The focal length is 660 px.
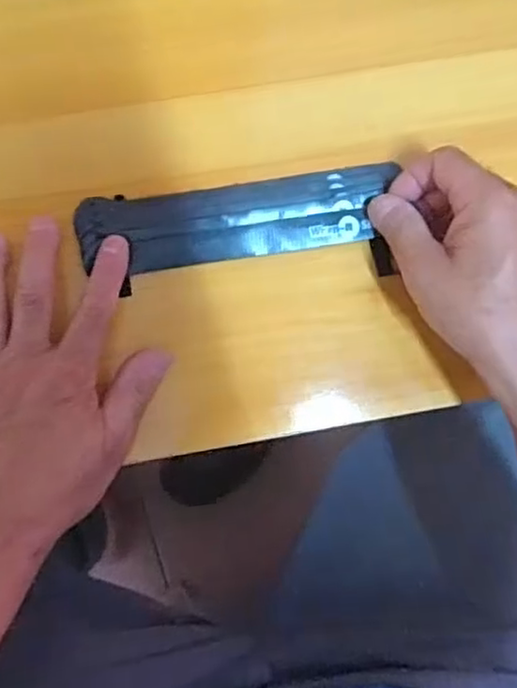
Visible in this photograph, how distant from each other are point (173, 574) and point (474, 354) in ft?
2.122

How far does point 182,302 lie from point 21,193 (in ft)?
0.402

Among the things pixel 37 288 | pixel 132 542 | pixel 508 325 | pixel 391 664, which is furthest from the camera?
pixel 132 542

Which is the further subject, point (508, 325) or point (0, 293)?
point (0, 293)

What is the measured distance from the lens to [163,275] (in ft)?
1.294

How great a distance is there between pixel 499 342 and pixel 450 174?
0.093 metres

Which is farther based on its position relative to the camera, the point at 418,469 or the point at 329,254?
the point at 418,469

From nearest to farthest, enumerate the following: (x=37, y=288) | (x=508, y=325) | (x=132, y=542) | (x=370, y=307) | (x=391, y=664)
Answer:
(x=508, y=325)
(x=37, y=288)
(x=370, y=307)
(x=391, y=664)
(x=132, y=542)

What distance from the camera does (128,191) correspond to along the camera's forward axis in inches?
15.53

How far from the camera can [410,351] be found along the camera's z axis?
15.94 inches

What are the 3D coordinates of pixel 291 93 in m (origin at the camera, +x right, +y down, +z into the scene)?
(0.022, -0.170, 0.426)

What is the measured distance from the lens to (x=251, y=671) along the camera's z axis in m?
0.501

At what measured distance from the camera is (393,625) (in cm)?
52.8

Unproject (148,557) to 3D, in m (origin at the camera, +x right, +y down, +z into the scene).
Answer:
(-0.139, 0.261, 0.869)

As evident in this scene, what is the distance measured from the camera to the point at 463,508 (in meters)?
0.550

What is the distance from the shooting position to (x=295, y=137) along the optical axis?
0.415 m

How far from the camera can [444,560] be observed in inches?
21.26

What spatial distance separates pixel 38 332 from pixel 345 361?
18.0 centimetres

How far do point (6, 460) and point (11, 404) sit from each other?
2.8 centimetres

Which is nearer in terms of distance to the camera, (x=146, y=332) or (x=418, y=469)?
(x=146, y=332)

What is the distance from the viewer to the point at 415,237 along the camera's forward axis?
36.2 centimetres

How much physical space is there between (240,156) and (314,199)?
55 mm

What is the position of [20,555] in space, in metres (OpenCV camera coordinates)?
(-0.119, 0.103, 0.342)
